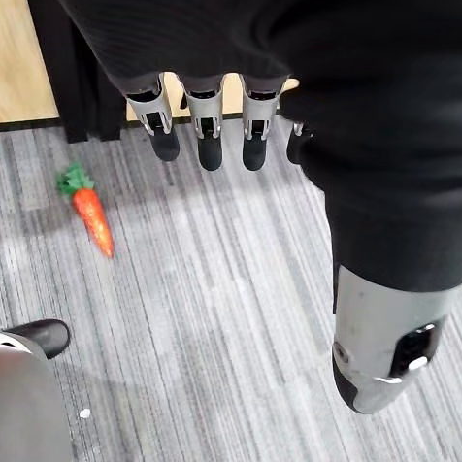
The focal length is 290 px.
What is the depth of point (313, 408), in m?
0.649
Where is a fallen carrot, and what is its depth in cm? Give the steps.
Position in the image: (93, 214)
Opposite edges: (65, 170), (113, 241)
Apparent size = sqrt((113 - 65)^2 + (241 - 170)^2) = 86 px
Real size ≈ 17.7 cm
Depth = focal length * real size / apparent size = 290 * 17.7 / 86 = 59.7 cm
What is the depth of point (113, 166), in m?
0.664
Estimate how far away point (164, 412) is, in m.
0.561
